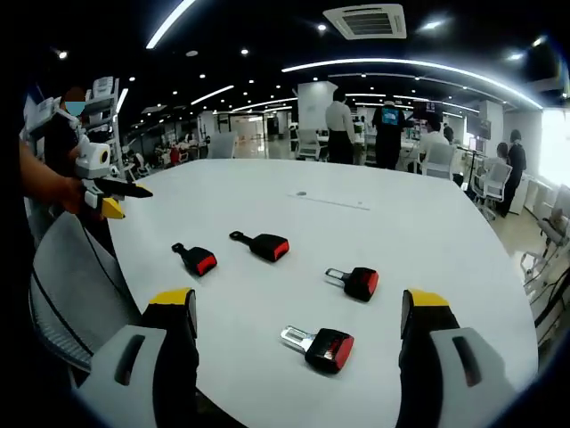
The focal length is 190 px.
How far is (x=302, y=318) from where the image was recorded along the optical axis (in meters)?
0.241

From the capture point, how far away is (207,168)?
57.05 inches

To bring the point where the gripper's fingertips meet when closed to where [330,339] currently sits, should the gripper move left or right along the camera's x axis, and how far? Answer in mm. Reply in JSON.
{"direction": "right", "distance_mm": 43}

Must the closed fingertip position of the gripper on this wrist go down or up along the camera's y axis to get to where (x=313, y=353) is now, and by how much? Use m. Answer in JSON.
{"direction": "down", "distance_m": 0.099}

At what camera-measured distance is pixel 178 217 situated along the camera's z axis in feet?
1.954

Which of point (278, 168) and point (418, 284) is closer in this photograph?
point (418, 284)

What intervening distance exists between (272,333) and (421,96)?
23.271 ft

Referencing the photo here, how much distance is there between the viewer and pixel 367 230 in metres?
0.458

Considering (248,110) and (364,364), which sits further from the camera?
(248,110)

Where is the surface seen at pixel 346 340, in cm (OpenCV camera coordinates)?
(6.7, 15.3, 17.8)

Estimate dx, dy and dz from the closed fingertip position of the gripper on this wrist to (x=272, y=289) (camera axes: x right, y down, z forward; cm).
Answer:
(-3.4, 7.1, 17.3)

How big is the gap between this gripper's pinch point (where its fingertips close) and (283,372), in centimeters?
13.7

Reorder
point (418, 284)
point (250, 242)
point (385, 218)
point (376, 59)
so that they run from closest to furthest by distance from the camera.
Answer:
1. point (418, 284)
2. point (250, 242)
3. point (385, 218)
4. point (376, 59)

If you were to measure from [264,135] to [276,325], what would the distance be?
6.026m

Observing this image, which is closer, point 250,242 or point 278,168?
point 250,242

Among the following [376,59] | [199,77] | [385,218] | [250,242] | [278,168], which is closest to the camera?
[250,242]

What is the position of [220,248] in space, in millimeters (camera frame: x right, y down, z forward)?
(-165, 88, 416)

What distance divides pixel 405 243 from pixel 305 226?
26.5 cm

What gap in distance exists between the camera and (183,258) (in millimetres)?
336

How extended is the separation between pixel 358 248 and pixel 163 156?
5.391m

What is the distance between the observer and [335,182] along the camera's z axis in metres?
0.872

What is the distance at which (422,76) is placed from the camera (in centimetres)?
325.3

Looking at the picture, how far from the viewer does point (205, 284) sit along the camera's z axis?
305mm

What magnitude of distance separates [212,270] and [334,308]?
0.794ft

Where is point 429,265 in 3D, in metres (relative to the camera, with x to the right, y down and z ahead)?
(0.291, 0.114, 0.304)

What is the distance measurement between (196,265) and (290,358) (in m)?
0.235

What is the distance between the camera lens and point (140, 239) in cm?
44.8
